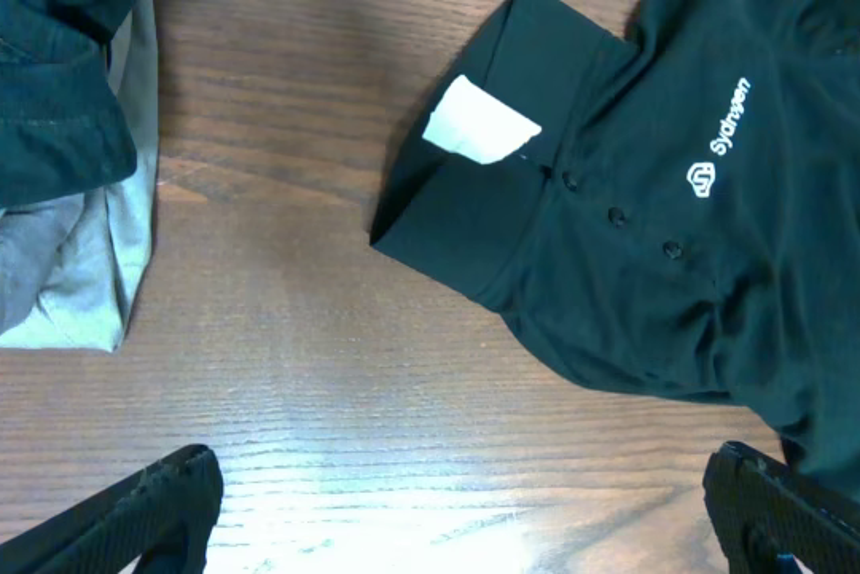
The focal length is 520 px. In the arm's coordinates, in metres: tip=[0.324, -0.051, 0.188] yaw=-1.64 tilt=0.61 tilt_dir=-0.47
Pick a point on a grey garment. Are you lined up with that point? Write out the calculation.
Grey garment: pixel (77, 319)
Where the gripper would land if it went straight down: (367, 381)
Gap right in the image ≈ -0.133 m
Gap up in the image ≈ 0.031 m
Image right, in the arm's axes = (cos(yaw), sin(yaw)) = (cos(-1.64), sin(-1.64)) = (-0.069, -0.998)
Image up, in the arm's axes = (-sin(yaw), cos(yaw)) = (0.998, -0.069)
Move = gap right × image right + gap up × image up = -0.133 × (-0.069, -0.998) + 0.031 × (0.998, -0.069) = (0.040, 0.131) m
Target = tip + move = (0.324, -0.051) + (0.040, 0.131) = (0.364, 0.080) m
Distance to move = √(0.040² + 0.131²) = 0.137 m
Lined up (within 0.02 m)? 0.137 ≥ 0.02, so no
